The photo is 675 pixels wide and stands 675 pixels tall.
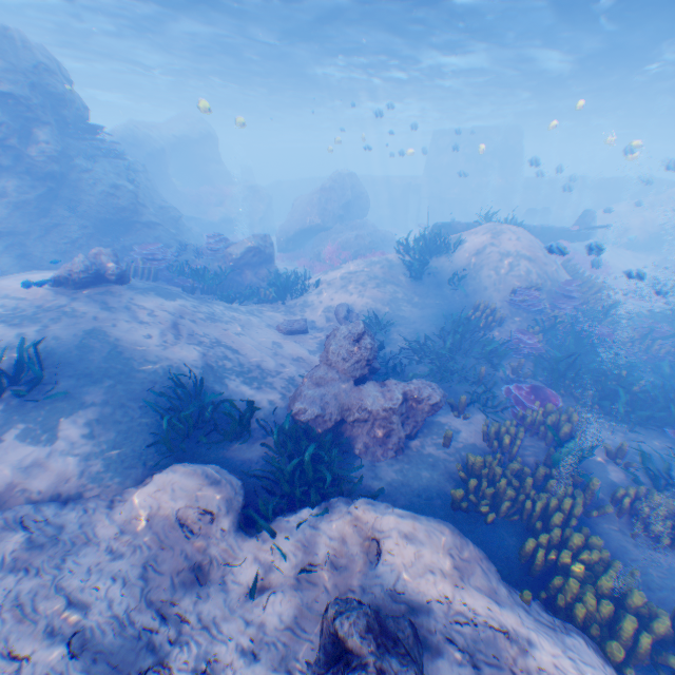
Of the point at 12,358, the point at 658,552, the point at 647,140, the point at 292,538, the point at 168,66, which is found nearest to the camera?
the point at 292,538

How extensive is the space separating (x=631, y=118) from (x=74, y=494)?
54.6 metres

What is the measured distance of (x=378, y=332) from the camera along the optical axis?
481 inches

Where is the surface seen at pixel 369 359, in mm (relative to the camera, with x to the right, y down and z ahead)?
(747, 502, 7836)

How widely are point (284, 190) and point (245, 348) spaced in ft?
124

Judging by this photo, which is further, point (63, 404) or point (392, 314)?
point (392, 314)

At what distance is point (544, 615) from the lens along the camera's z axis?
4184 mm

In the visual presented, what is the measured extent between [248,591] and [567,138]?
230ft

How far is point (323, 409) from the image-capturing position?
23.7ft

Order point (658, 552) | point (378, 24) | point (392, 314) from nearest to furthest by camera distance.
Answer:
1. point (658, 552)
2. point (392, 314)
3. point (378, 24)

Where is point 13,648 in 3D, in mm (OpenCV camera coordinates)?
(-3320, 3180, 3455)

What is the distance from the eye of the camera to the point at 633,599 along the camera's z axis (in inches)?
169

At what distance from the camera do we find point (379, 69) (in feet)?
80.3

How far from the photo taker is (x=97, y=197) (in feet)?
47.1

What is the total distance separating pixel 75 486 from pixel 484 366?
10.6 m

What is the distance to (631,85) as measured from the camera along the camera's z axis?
25656 mm

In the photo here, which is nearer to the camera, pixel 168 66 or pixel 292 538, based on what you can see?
pixel 292 538

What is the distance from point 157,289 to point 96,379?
14.8 ft

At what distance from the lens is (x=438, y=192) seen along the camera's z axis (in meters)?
36.7

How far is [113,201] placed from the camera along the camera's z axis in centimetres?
1470

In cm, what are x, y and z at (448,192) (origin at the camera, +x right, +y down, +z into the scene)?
(1198, -1562, 3634)

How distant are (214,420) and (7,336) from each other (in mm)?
4930

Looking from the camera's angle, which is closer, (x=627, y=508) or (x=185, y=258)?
(x=627, y=508)
